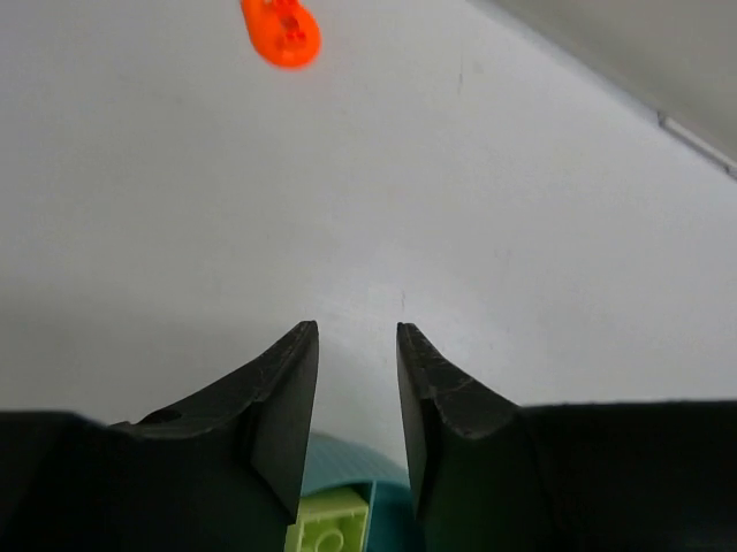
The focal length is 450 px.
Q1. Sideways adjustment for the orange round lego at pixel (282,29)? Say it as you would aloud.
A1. Two inches left.

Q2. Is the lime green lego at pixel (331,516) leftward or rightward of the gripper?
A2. Left.

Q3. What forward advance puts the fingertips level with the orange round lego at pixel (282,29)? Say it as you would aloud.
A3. Nine inches.

